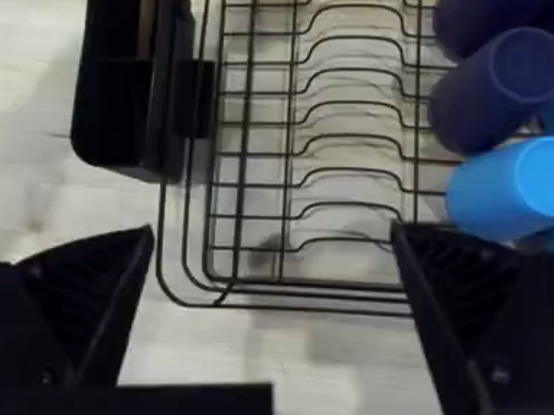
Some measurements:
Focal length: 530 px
### How far back from the lens is pixel (208, 192)?
18.1 in.

### Please tell me the depth of pixel (234, 23) as seen from the camera.
19.0 in.

### please estimate depth for pixel (292, 257)
17.9 in.

### Work out how far pixel (292, 257) is from pixel (383, 117).
5.8 in.

### Tell me the distance between pixel (362, 101) and pixel (384, 196).
3.4 in.

### If you measured straight from pixel (185, 131) to pixel (208, 192) with a ruler, what would you get?
2.4 in.

### Determine whether pixel (384, 196) is located at a distance greater than 10 in from the camera.
Yep.

